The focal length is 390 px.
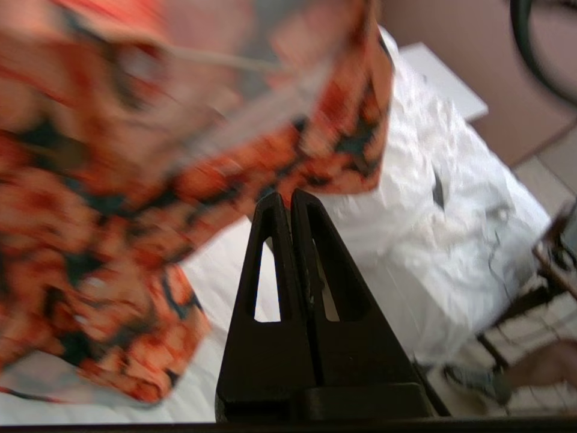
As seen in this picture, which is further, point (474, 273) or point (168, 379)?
point (474, 273)

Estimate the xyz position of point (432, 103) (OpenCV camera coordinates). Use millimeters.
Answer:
(585, -463, 1667)

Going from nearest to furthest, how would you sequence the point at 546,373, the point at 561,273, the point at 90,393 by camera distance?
the point at 90,393 → the point at 561,273 → the point at 546,373

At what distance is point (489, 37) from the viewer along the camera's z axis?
7.923ft

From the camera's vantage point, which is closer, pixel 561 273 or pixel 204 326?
pixel 204 326

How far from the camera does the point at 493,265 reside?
1328mm

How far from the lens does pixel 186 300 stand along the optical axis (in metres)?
0.64

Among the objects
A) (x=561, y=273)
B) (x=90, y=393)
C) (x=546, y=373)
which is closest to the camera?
(x=90, y=393)

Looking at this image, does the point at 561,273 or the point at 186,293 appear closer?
the point at 186,293

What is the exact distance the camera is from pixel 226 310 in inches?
28.74

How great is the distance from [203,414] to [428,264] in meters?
0.81

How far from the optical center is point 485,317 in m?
1.21

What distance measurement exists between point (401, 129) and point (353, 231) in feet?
1.22

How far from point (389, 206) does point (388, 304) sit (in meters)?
0.32

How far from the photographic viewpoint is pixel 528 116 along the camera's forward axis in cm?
244.9

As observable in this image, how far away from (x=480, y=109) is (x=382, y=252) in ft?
5.31

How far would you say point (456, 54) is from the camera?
100.81 inches

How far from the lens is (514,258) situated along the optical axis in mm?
1409

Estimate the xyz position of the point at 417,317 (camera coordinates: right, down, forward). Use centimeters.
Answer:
(37.9, 29.9, 119.7)

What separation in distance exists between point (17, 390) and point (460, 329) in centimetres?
107.1

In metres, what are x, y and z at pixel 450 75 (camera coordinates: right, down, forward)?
(0.976, -0.858, 2.481)

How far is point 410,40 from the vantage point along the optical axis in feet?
8.92

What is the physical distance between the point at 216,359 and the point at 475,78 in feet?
8.25
